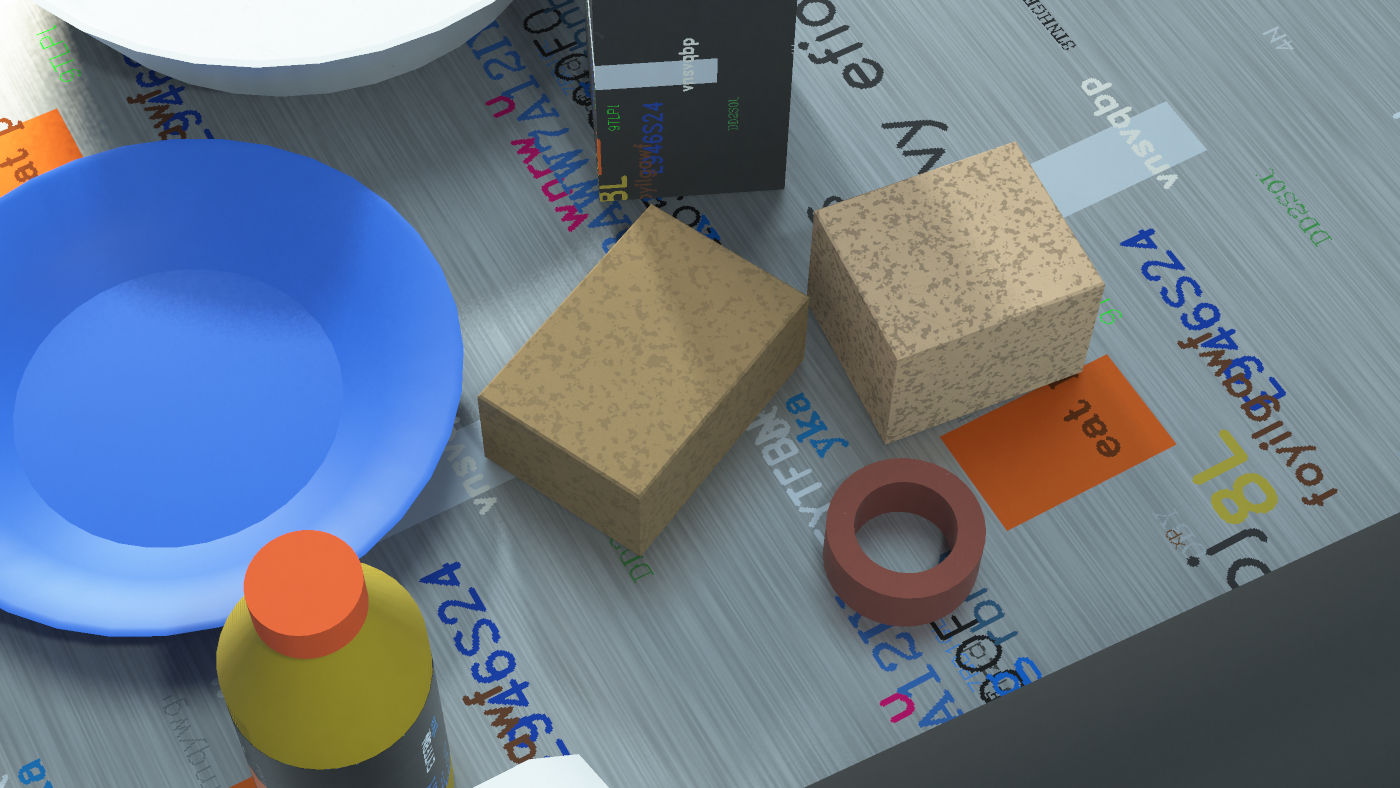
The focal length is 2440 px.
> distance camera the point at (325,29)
From the viewpoint of this photo, the point at (325,29) is 0.871 m away.
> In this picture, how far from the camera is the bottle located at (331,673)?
In this image, the depth of the bottle located at (331,673) is roughly 0.621 m.
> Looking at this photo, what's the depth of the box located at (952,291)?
The box located at (952,291) sits 0.756 m from the camera.
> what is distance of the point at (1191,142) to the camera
Seen from the camera, the point at (1191,142) lies at a depth of 0.853 m.
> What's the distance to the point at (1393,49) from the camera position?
From the viewpoint of this photo, the point at (1393,49) is 0.877 m away.
